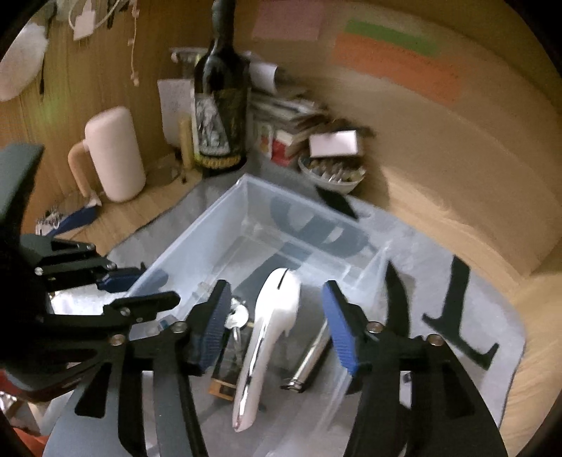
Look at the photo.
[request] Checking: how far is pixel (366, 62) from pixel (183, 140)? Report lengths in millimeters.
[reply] It comes to 333 mm.
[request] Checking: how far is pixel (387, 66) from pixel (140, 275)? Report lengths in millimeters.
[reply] It comes to 398 mm.
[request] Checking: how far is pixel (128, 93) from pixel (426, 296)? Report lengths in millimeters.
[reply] It comes to 559 mm.
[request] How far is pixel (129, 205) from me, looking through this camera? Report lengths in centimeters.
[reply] Estimated at 30.3 cm.
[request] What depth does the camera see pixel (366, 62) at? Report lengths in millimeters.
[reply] It's roughly 235 mm from the lens.
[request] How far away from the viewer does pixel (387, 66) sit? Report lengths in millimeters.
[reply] Roughly 219 mm.
